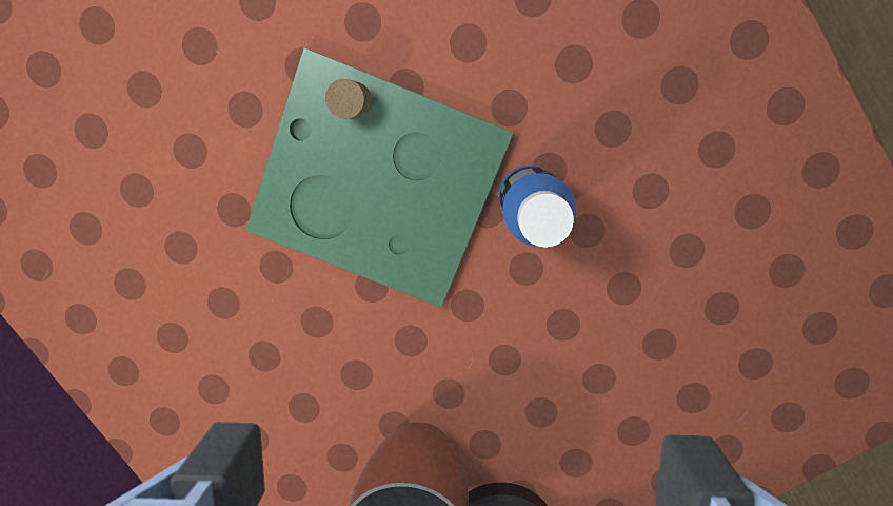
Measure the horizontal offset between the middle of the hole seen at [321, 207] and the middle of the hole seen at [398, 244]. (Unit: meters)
0.06
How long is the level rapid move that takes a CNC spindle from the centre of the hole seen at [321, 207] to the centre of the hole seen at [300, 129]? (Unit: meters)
0.06
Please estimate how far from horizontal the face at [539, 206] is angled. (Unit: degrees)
0
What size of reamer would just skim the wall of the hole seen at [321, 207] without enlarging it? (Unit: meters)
0.05
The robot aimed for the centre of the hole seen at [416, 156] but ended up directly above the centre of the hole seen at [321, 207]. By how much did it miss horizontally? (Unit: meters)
0.08
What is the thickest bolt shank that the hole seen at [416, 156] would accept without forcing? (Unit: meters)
0.03
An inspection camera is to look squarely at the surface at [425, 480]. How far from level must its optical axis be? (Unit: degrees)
0
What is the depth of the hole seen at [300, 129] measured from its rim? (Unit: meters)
0.01
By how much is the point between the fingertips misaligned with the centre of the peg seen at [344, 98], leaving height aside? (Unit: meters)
0.11
